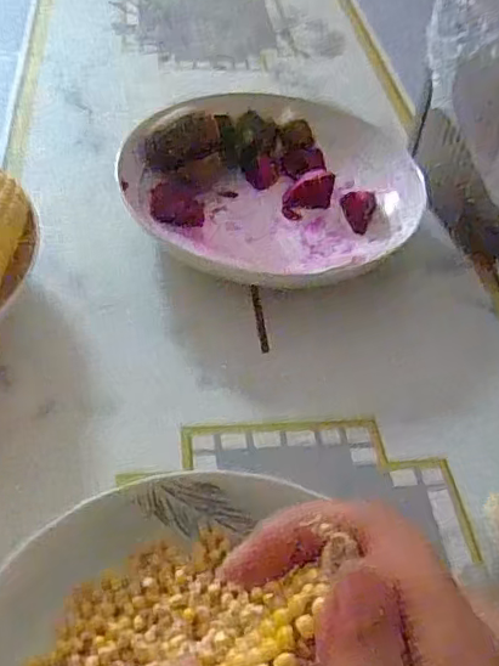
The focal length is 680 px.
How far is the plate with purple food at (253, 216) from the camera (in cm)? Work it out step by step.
Endpoints: (119, 189), (426, 189)
True span ~ 21.5 cm
Apparent span = 426 - 119 = 307 px
Distance from the camera = focal length * true span / apparent span = 680 * 21.5 / 307 = 47.6 cm
